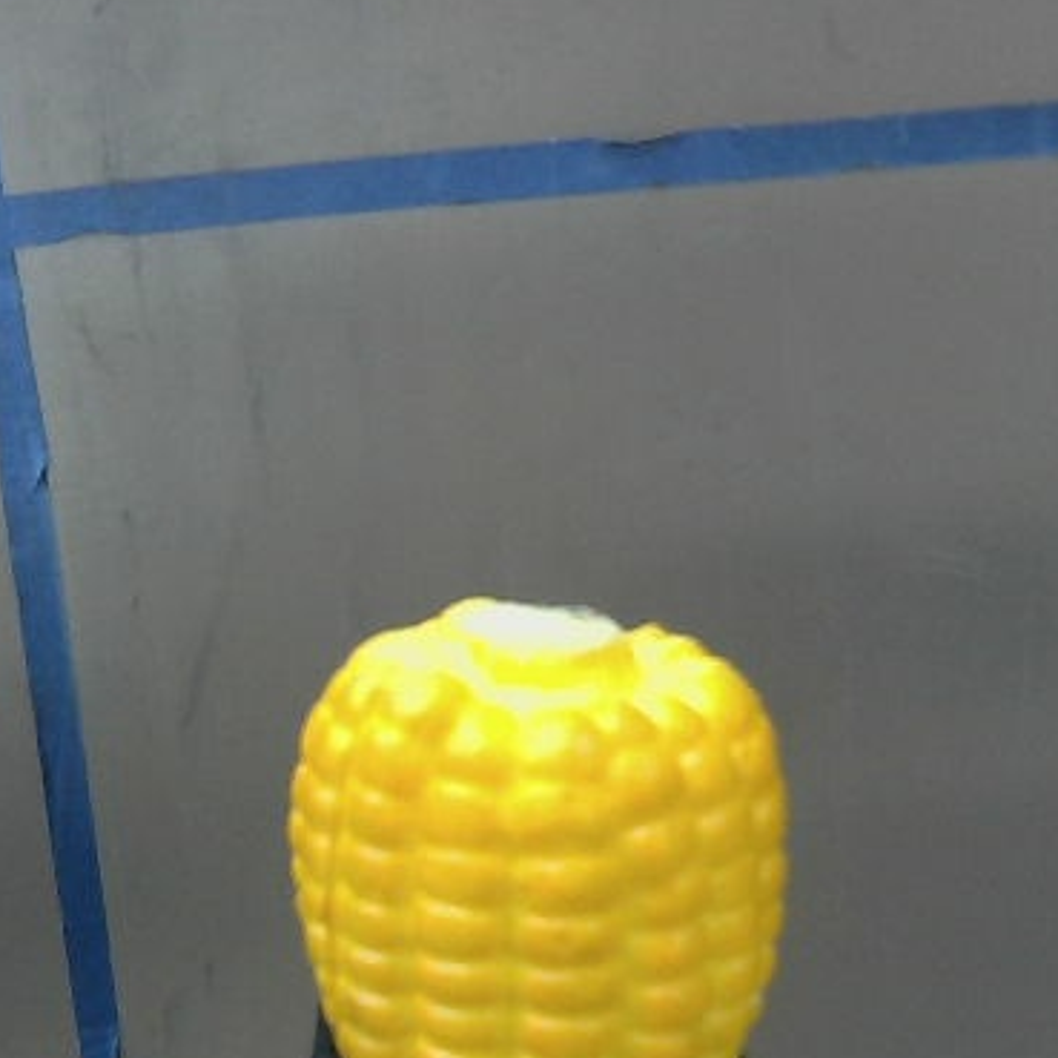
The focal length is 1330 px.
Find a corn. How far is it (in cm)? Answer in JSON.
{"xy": [540, 798], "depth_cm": 11.3}
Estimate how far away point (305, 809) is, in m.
0.130
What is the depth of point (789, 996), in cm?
28.4
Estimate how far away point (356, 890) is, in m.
0.123
